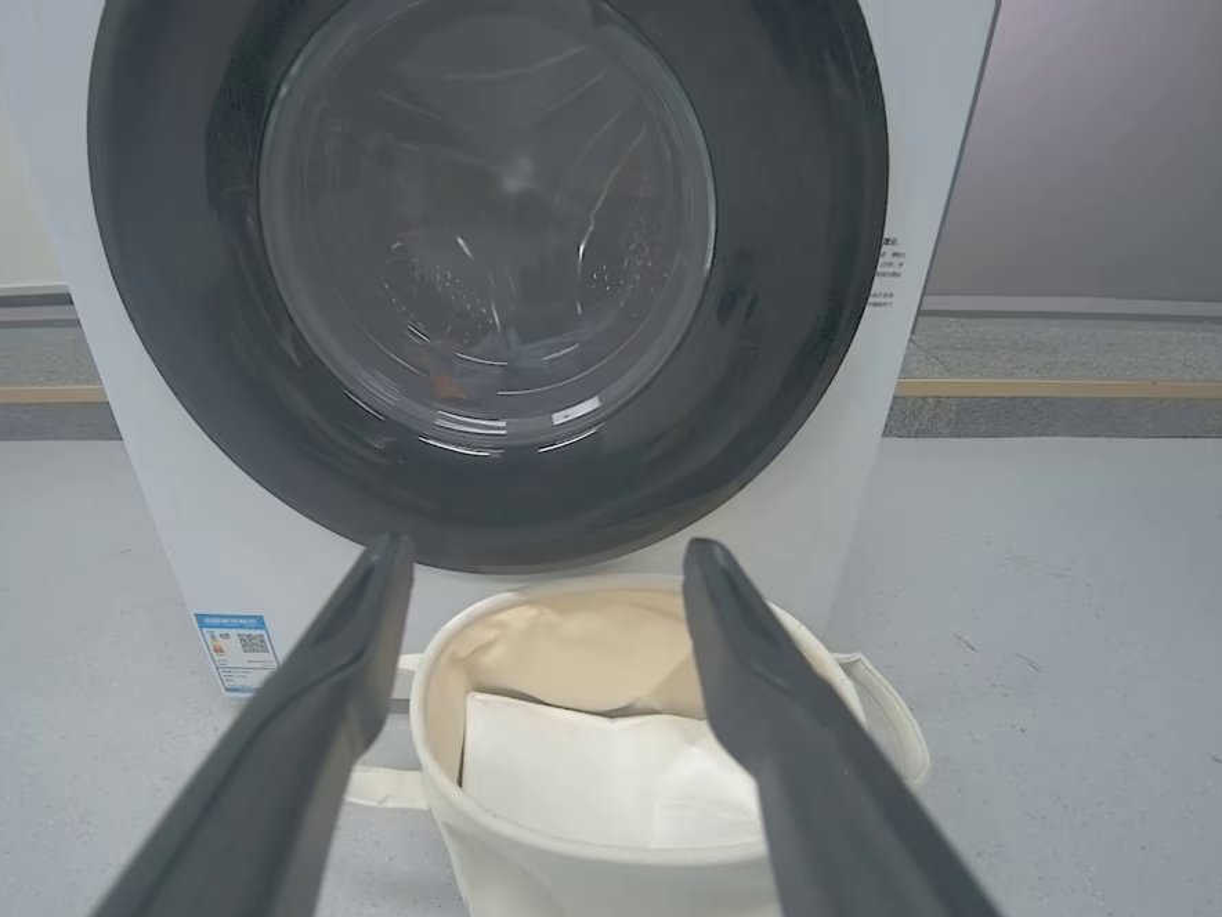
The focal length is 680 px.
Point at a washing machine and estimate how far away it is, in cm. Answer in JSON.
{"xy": [496, 246], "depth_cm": 48.6}
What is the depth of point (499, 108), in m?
0.425
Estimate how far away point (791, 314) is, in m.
0.438
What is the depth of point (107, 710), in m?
0.746
